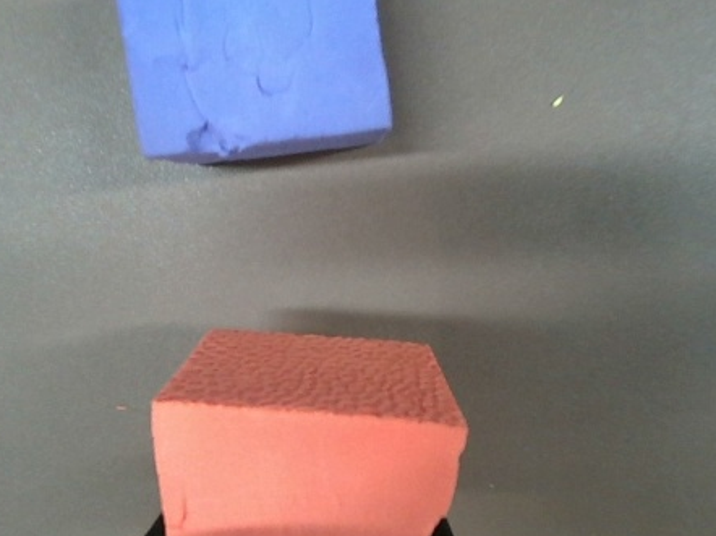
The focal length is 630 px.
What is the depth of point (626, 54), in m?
0.202
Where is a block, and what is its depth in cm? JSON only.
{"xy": [250, 10], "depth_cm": 14.4}
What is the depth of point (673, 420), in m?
0.226
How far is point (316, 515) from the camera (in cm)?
13.0
